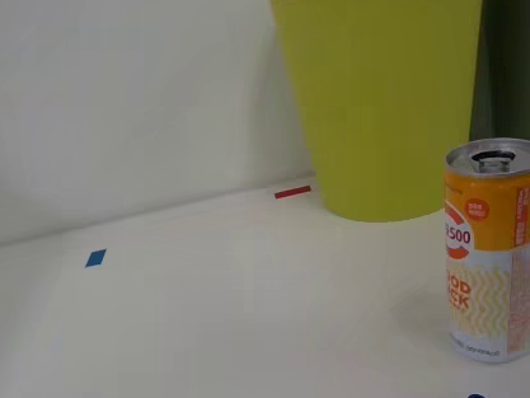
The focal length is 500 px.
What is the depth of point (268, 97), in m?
0.605
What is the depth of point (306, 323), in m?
0.393
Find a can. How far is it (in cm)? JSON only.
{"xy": [493, 251], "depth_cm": 27.3}
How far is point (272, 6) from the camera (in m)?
0.439
